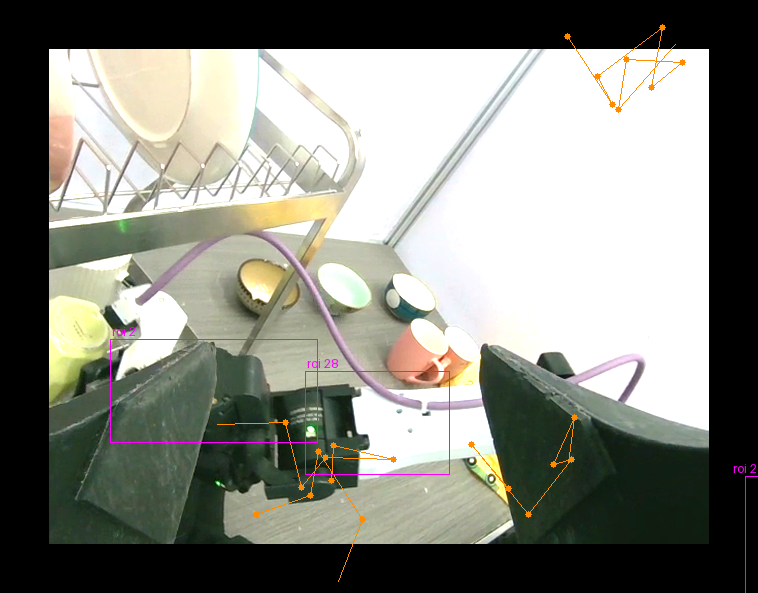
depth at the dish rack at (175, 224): 26.3 cm.
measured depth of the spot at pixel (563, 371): 40.2 cm.
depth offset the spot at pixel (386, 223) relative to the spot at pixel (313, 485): 88.4 cm.
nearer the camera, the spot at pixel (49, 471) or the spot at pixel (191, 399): The spot at pixel (49, 471).
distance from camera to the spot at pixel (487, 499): 76.4 cm.
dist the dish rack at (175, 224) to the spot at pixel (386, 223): 97.0 cm.
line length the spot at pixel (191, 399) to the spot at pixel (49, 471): 5.8 cm.
